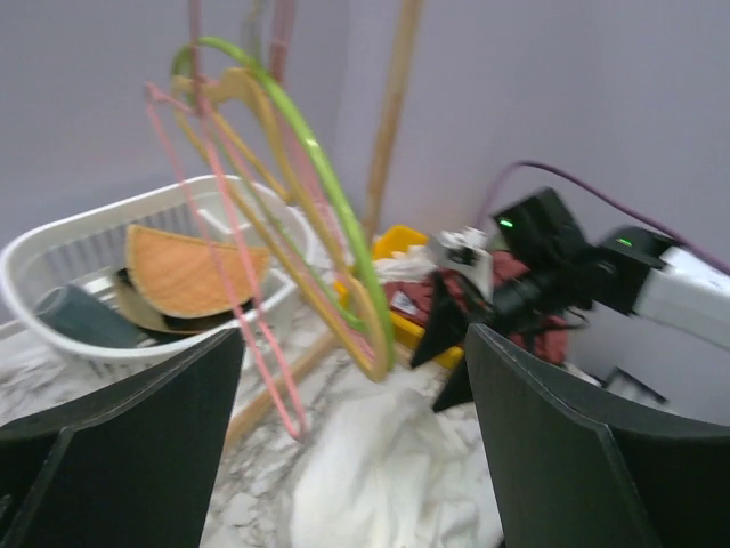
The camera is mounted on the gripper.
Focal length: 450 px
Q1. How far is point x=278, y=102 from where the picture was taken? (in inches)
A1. roughly 11.7 inches

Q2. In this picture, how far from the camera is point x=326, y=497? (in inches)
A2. roughly 19.2 inches

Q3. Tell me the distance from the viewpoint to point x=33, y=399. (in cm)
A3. roughly 61.1 centimeters

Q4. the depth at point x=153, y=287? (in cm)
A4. roughly 66.6 centimeters

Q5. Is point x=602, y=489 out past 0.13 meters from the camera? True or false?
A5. false

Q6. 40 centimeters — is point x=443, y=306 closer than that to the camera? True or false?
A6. false

